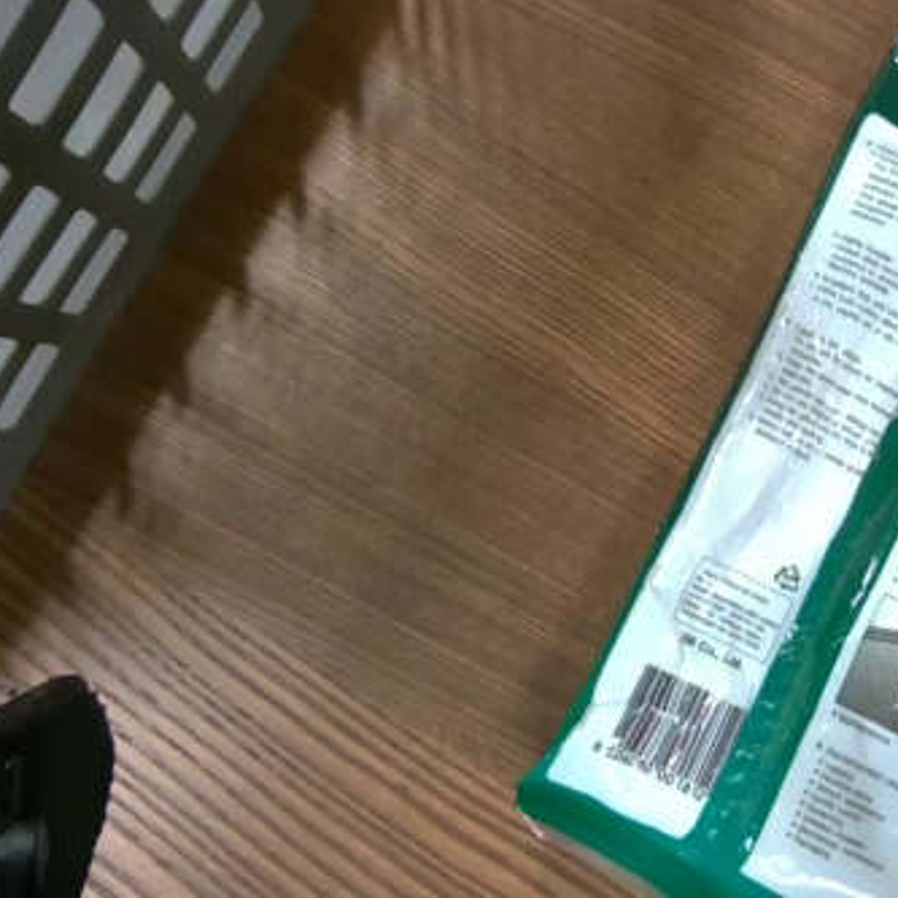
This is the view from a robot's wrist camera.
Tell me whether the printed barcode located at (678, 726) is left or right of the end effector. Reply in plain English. The printed barcode located at (678, 726) lies to the gripper's right.
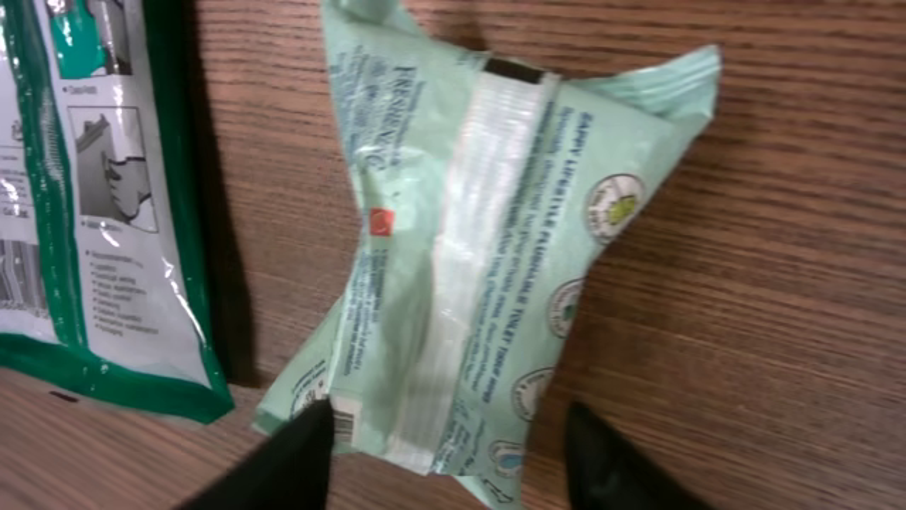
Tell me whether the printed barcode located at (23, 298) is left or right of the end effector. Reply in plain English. The printed barcode located at (23, 298) lies to the gripper's left.
